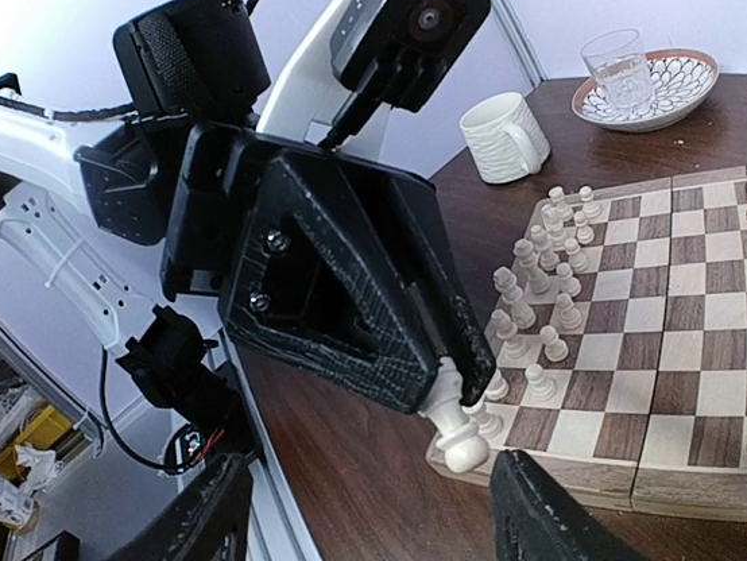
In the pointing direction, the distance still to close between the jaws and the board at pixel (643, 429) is 0.085m.
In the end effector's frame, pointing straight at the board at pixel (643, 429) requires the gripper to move down.
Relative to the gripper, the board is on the right.
